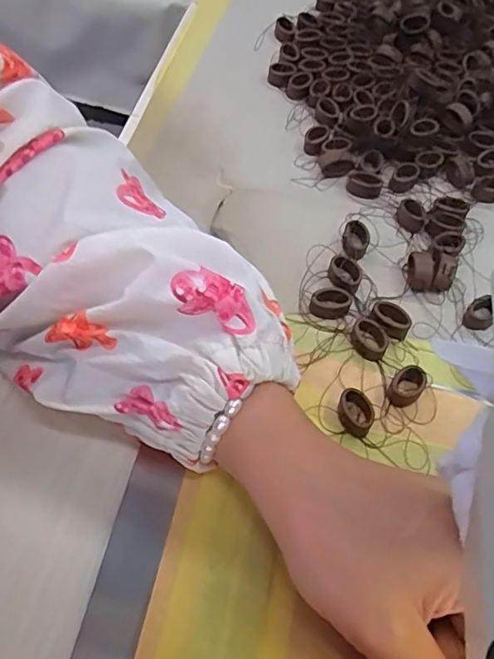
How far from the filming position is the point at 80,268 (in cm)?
20.1

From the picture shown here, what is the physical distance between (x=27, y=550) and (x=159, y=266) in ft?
0.41

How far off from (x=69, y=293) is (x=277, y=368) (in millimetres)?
82

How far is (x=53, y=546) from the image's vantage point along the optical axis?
0.22 metres

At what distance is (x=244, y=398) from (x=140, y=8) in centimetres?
57.4

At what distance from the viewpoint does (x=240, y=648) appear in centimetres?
20.5

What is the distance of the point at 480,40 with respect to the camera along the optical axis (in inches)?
17.24

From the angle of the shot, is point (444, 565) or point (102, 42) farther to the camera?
point (102, 42)

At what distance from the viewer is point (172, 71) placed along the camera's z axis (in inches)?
15.82

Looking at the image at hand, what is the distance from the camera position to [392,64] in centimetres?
41.1

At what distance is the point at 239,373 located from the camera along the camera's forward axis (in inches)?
7.78

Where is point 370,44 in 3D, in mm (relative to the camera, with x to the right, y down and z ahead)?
(93, -215, 420)

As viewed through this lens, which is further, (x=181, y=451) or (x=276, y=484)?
(x=181, y=451)

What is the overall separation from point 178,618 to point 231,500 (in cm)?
4.8

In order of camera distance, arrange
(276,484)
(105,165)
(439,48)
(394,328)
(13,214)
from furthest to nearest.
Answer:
(439,48)
(394,328)
(105,165)
(13,214)
(276,484)

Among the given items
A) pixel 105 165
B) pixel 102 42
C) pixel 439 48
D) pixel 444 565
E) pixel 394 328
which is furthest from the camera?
pixel 102 42

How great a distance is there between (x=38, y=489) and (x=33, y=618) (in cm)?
4.8

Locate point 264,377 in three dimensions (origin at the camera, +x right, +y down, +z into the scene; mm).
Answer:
(6, 18, 202)

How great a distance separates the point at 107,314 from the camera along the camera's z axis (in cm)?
20.5

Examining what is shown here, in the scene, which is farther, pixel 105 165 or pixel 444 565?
pixel 105 165

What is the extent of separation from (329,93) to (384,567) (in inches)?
12.48

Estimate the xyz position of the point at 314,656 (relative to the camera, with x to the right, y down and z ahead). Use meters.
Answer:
(0.025, 0.121, 0.206)

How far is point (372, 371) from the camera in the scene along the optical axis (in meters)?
0.28
